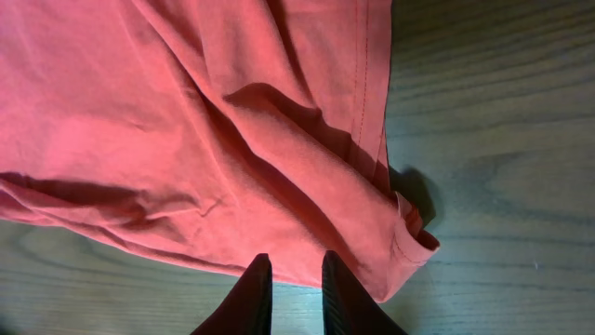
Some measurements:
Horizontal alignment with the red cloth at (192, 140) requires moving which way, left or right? Left.
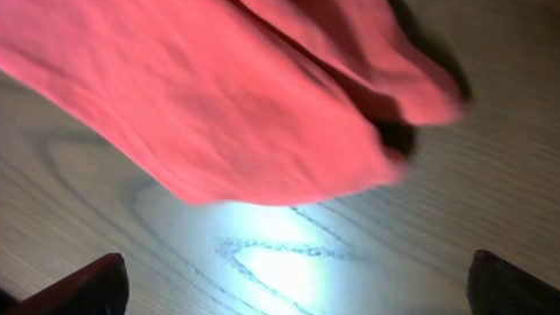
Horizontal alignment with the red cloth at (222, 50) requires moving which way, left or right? Left.
